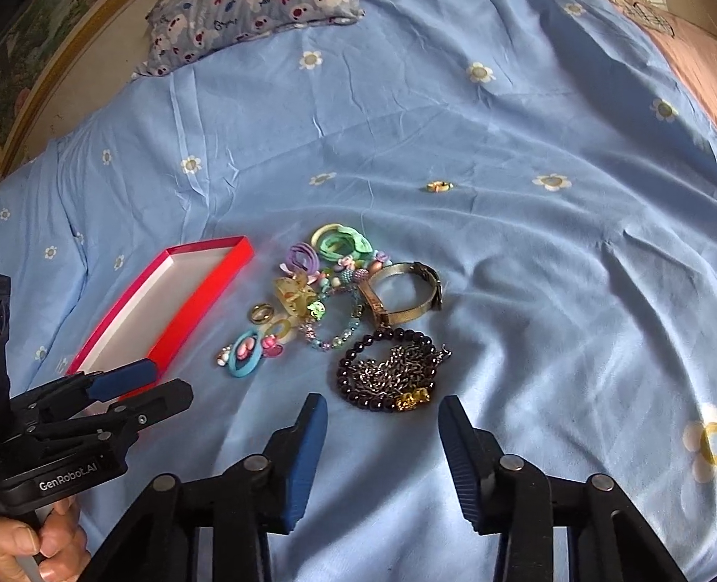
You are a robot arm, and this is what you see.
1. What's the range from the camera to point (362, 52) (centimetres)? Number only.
48.8
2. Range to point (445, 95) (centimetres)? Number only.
46.1
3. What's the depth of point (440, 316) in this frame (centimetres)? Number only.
20.7
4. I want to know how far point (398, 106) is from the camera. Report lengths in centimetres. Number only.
48.6
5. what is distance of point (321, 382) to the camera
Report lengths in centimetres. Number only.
19.8
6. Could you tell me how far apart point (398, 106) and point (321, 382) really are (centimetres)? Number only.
48.5
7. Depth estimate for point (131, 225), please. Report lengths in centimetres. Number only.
64.7
